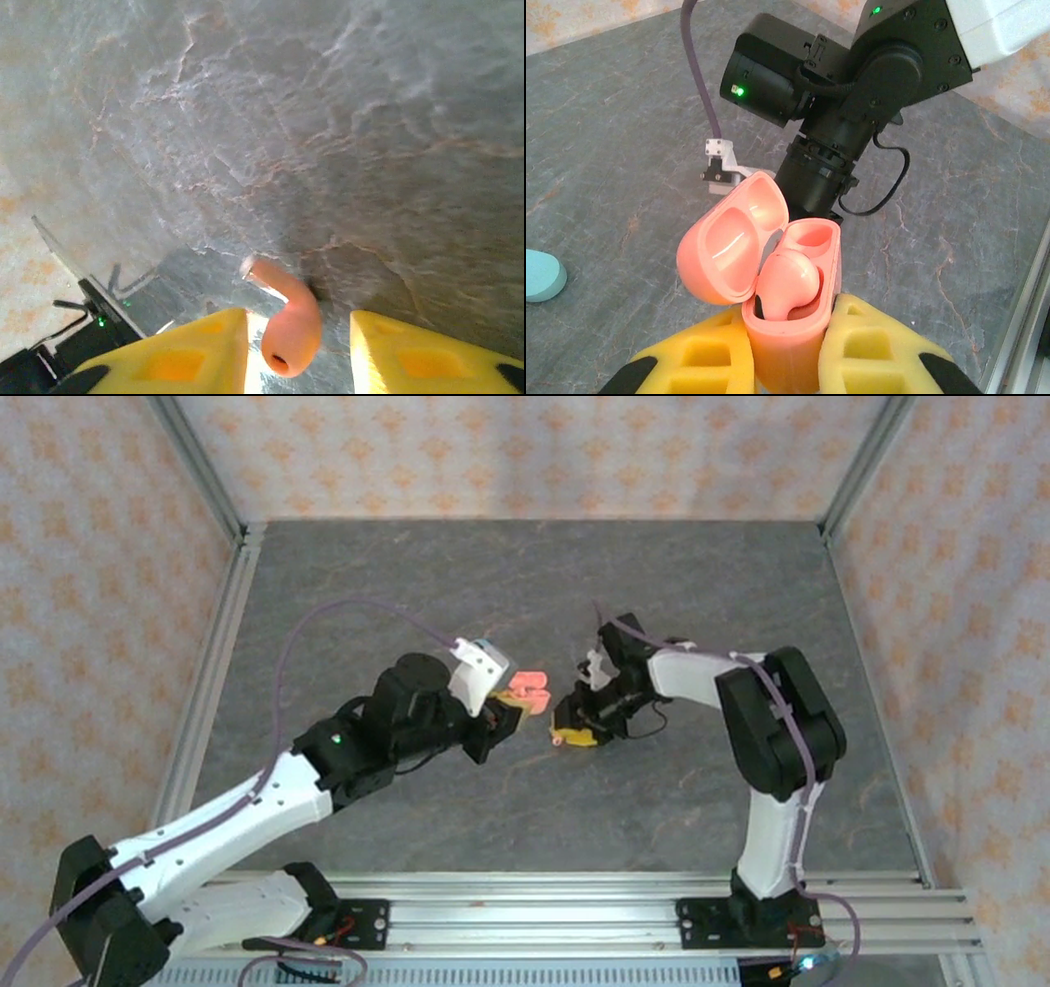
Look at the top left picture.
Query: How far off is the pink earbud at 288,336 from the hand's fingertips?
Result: Estimated at 0.6 cm.
